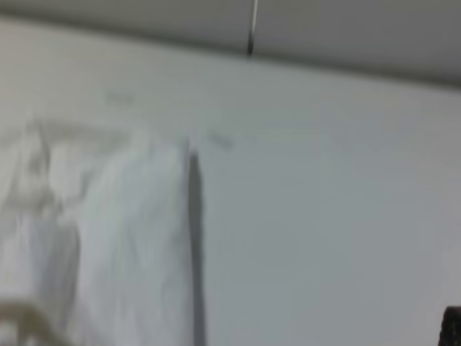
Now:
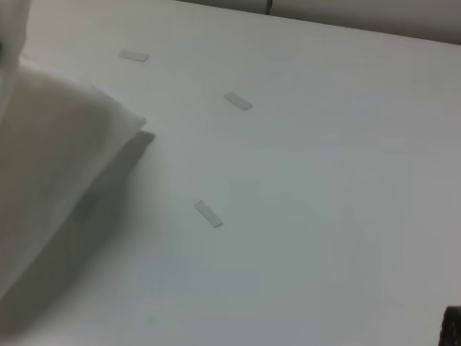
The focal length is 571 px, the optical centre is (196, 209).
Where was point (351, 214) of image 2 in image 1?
[328, 277]
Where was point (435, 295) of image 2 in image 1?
out of view
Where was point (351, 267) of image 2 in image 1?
[330, 330]
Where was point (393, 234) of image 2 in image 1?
[369, 296]
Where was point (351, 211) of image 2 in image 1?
[328, 275]
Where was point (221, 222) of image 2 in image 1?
[204, 289]
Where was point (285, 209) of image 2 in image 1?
[265, 274]
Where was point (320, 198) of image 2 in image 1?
[299, 262]
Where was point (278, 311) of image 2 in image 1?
out of view
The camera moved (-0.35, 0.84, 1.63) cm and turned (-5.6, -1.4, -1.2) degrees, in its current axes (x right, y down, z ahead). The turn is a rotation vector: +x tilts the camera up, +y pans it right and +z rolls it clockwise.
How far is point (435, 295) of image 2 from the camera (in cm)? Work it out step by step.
Match in image 1: out of view, so can't triangulate
Depth by eye ~ 40.5 cm
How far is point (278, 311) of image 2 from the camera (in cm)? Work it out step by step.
Match in image 1: out of view, so can't triangulate
Depth by eye ~ 39.5 cm
